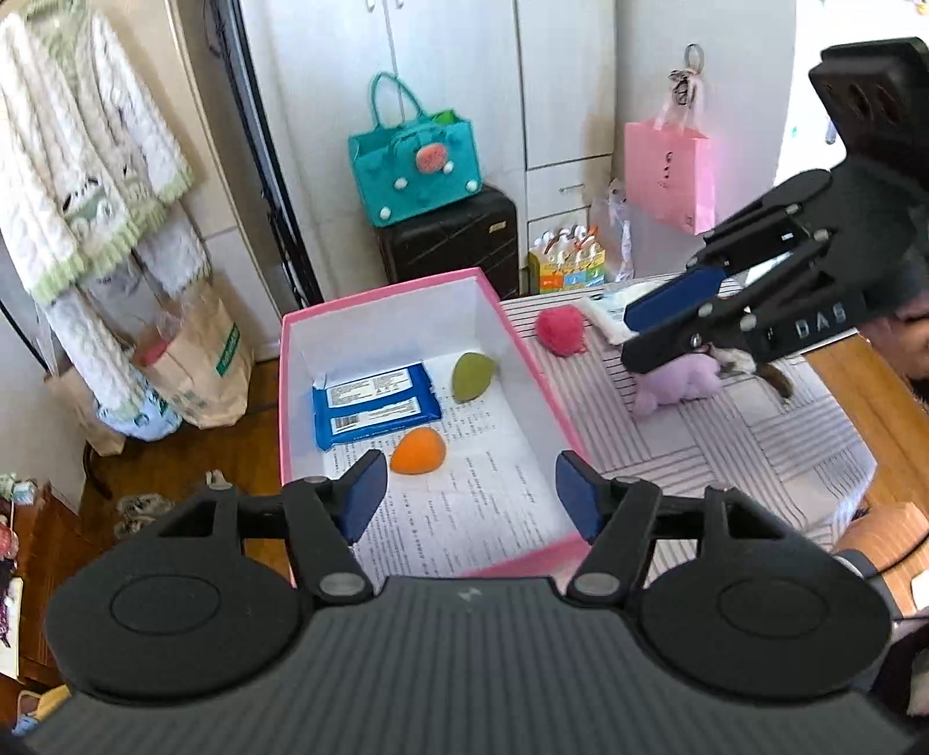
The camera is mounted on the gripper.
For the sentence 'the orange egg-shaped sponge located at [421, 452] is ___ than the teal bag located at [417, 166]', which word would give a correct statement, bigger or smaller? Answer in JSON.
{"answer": "smaller"}

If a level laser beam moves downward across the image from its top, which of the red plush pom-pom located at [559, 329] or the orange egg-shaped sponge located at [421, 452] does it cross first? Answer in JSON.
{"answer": "the red plush pom-pom"}

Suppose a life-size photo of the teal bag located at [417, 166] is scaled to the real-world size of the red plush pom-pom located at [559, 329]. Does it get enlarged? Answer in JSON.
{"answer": "no"}

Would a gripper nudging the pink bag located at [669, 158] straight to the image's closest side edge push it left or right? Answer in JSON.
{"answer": "right"}

